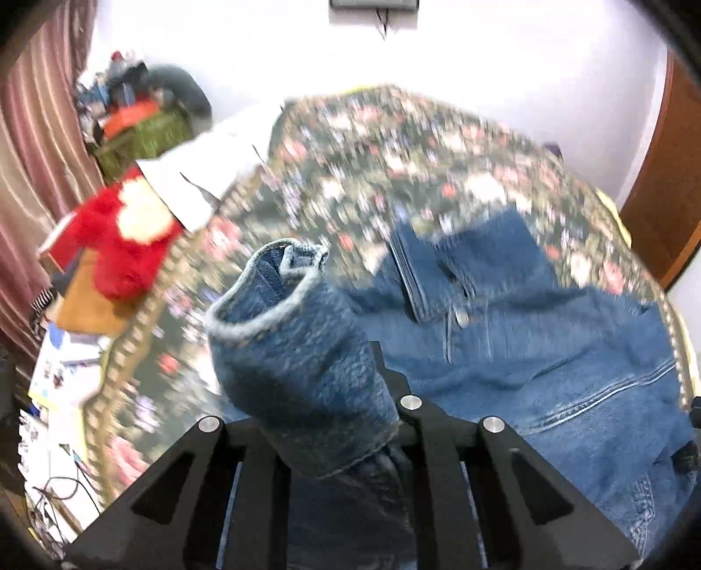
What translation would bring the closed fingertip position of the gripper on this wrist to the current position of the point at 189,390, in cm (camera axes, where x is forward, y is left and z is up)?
(4.8, 13.2, -5.3)

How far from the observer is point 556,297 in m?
0.226

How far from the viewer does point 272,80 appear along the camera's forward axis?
3.537ft

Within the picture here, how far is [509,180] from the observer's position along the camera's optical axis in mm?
330

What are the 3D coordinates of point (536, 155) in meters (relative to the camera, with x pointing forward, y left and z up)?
(0.461, -0.431, 0.294)

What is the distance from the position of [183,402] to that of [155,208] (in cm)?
32.9

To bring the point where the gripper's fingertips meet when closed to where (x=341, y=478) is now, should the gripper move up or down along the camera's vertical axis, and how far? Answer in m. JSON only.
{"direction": "down", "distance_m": 0.018}

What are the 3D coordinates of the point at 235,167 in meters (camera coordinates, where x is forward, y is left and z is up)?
(0.445, 0.220, 0.218)

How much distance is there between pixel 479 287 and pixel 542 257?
0.291 feet

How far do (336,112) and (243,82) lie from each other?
3.293 ft

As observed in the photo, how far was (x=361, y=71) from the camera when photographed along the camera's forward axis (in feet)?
3.457

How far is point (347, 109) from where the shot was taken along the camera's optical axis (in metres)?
0.553

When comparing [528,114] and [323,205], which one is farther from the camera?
[528,114]

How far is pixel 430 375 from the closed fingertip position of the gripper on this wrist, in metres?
0.116

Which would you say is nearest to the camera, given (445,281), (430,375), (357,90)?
(430,375)

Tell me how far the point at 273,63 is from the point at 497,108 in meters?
1.239

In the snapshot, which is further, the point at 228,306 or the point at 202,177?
the point at 202,177

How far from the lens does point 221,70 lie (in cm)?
98.2

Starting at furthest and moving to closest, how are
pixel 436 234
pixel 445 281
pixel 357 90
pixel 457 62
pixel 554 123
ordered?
pixel 554 123 > pixel 457 62 > pixel 357 90 > pixel 436 234 > pixel 445 281

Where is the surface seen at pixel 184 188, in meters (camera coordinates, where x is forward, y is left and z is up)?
(0.388, 0.293, 0.165)

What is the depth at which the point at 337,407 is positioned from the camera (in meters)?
0.055

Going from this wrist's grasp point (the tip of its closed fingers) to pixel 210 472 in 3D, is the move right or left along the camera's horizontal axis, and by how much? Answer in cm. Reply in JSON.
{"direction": "left", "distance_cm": 3.5}

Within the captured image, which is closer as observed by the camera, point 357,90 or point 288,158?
point 288,158

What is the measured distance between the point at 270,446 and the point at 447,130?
2.250ft

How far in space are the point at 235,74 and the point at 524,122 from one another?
5.411ft

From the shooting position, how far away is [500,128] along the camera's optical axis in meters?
0.554

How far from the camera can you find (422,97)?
594 mm
